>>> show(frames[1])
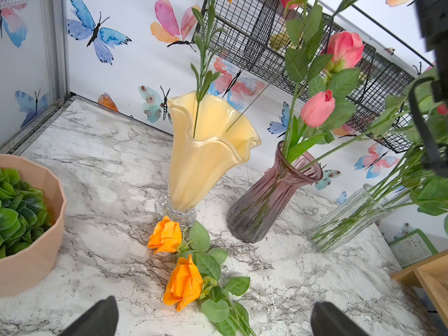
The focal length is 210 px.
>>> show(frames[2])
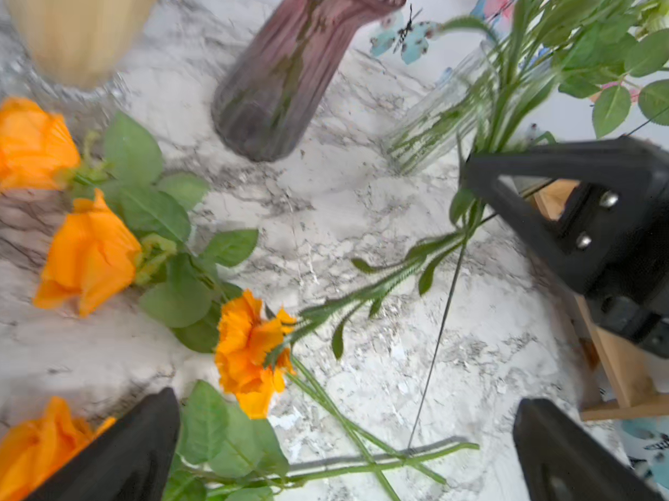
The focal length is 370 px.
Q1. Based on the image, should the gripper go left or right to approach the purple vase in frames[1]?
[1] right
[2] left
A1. [1] right

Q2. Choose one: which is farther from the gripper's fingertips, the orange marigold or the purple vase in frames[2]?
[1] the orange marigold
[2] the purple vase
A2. [2] the purple vase

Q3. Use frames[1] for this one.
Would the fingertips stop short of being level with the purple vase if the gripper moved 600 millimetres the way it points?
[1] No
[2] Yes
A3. [1] No

